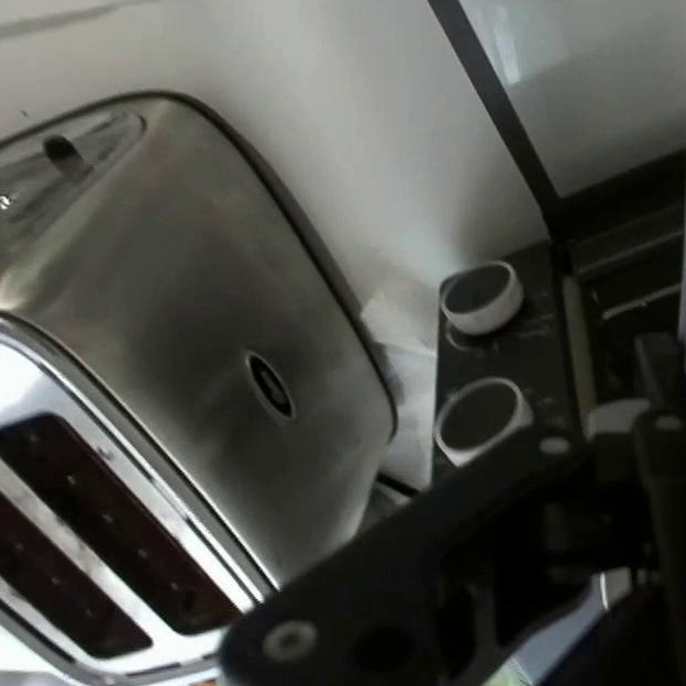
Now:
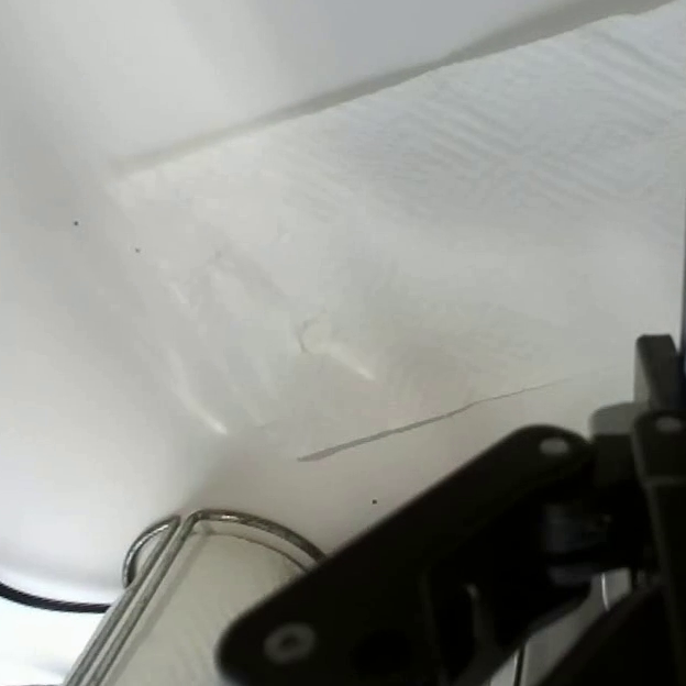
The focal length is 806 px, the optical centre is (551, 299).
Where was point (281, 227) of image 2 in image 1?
out of view
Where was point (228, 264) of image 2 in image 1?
out of view
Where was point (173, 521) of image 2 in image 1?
out of view
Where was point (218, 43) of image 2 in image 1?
out of view
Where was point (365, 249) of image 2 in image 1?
out of view
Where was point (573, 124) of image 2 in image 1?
out of view
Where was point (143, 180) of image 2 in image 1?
out of view
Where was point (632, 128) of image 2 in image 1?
out of view
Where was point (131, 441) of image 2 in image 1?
out of view
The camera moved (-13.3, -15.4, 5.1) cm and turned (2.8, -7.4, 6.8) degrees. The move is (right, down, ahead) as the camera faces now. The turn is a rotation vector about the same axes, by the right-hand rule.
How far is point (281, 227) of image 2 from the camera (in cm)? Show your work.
Match in image 1: out of view, so can't triangulate
Depth by eye ≈ 34.9 cm
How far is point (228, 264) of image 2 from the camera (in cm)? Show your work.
Match in image 1: out of view, so can't triangulate
Depth by eye ≈ 36.0 cm
